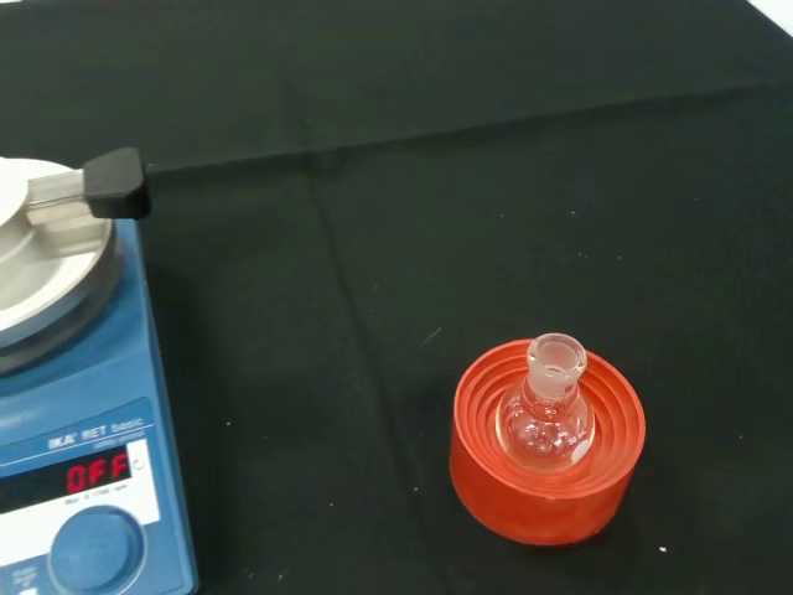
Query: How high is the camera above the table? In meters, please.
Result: It's 0.361 meters up.
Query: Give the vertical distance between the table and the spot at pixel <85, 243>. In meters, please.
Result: Its height is 0.088 meters.
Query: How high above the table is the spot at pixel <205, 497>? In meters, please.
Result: It's 0.000 meters up.
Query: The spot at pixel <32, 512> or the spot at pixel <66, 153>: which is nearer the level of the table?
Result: It's the spot at pixel <66, 153>.
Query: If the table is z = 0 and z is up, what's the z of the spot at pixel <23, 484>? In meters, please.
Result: It's 0.046 meters up.
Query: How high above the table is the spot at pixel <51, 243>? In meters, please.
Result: It's 0.091 meters up.
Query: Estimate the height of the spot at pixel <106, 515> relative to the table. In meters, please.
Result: It's 0.043 meters up.
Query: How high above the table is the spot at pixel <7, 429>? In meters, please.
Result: Its height is 0.052 meters.
